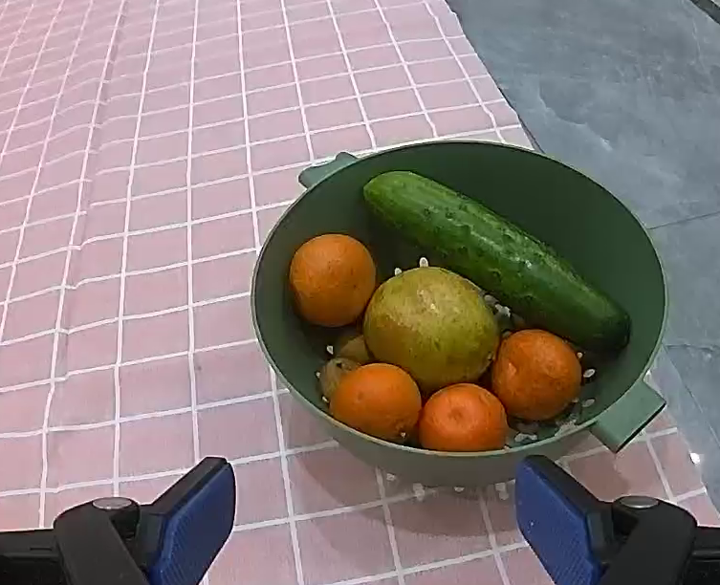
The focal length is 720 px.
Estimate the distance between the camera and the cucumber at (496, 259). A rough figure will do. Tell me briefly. The cucumber at (496, 259) sits about 358 millimeters away.
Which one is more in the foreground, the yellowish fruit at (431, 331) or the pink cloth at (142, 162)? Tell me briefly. That's the yellowish fruit.
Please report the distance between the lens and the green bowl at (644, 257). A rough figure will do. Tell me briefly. Its depth is about 338 millimeters.
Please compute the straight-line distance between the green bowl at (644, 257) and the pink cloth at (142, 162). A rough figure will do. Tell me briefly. Roughly 392 millimeters in a straight line.
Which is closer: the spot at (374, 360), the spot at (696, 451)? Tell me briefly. Should be the spot at (374, 360).
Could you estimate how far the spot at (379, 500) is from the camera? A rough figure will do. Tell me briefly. Depth: 348 millimeters.
